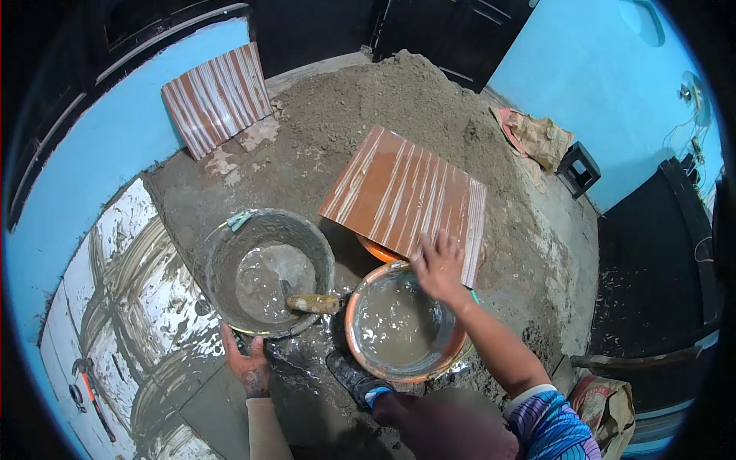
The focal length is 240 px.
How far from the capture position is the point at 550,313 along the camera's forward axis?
0.795 m

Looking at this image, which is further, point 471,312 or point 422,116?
point 422,116

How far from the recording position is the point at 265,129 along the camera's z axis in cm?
85.3

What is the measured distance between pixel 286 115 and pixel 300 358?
929 mm

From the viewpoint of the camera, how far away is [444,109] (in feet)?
2.615

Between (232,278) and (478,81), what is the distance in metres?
1.892

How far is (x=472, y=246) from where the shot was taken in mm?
562

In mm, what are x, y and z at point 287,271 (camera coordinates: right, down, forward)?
(-211, 101, 580)

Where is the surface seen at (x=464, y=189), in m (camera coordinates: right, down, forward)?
(0.274, -0.122, 0.641)

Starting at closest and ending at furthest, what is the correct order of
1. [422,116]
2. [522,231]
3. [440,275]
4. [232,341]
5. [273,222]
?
[232,341] → [440,275] → [273,222] → [422,116] → [522,231]

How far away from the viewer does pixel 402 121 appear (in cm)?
83.1

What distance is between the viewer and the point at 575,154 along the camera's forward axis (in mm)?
1158

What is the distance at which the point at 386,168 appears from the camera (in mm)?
591

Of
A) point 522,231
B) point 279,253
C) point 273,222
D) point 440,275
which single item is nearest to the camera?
point 440,275

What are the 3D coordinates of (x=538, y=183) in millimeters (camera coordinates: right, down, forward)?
(1007, -289, 1131)

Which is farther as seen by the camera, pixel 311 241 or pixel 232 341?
pixel 311 241

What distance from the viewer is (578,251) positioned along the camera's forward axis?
1.043 metres

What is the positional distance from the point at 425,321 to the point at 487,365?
24.5 cm

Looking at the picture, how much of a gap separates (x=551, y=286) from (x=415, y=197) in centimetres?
87.3

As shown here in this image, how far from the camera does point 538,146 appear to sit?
3.793 ft

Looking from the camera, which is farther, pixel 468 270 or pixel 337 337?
pixel 337 337

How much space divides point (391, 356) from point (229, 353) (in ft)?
1.190

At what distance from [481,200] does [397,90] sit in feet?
1.814
